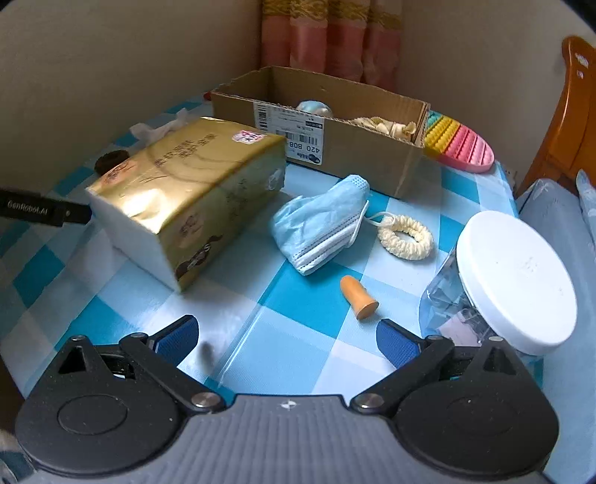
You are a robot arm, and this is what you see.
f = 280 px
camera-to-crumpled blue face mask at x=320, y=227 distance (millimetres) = 186
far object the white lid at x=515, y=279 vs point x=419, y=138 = point x=419, y=138
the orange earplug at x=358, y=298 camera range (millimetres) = 167
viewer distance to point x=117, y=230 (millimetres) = 165
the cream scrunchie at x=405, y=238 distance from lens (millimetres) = 217
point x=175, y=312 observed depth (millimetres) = 166
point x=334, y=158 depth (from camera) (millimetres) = 254
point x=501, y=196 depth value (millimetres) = 288
